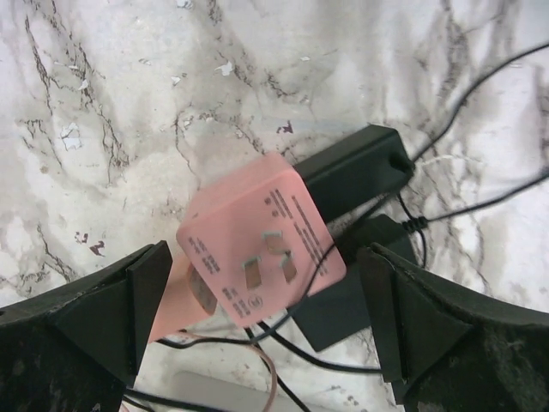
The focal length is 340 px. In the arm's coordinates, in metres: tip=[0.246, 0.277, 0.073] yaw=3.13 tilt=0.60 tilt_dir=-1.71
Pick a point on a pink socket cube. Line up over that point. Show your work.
Pink socket cube: at (254, 236)
Spot straight below the gripper: (263, 252)
Gap right in the picture ~ -0.004 m
Gap up in the picture ~ 0.008 m
Picture right, in the arm's axes = (cos(yaw), sin(yaw)) = (cos(3.13), sin(3.13)) = (-1.000, 0.012)
Picture up, in the arm's axes = (-sin(yaw), cos(yaw)) = (-0.012, -1.000)
Move = gap right * picture right + gap up * picture up = -0.004 * (-1.000, 0.012) + 0.008 * (-0.012, -1.000) = (0.004, -0.008) m
Goal = tip + move = (0.246, 0.277) + (0.004, -0.008) = (0.250, 0.269) m
Length of the move = sqrt(0.004**2 + (-0.008)**2) = 0.009 m
Already lined up (within 0.02 m)? 0.009 < 0.02, so yes
